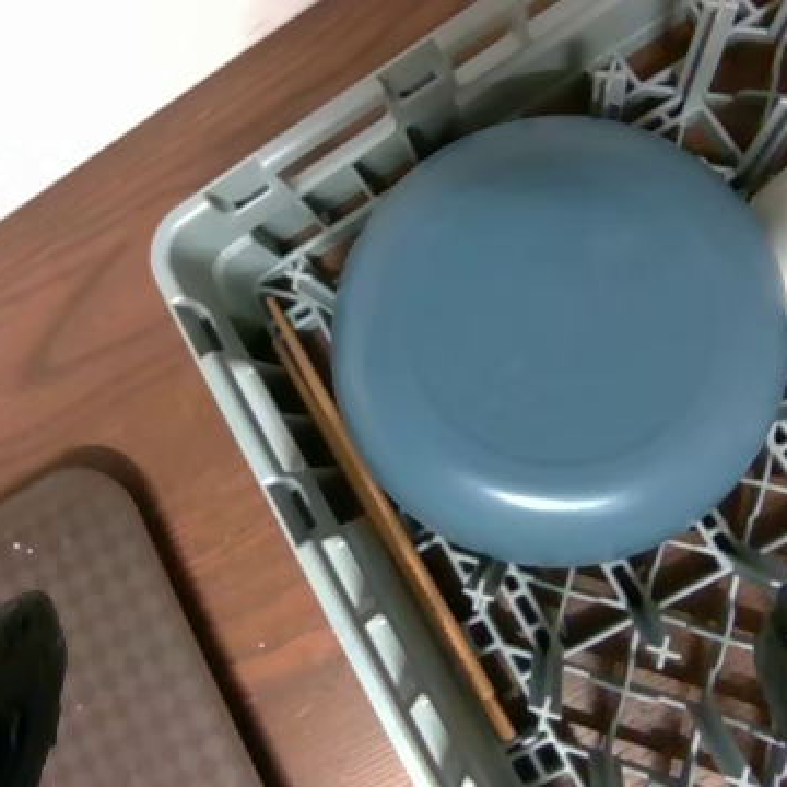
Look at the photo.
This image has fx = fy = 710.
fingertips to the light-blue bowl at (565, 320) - 20 centimeters
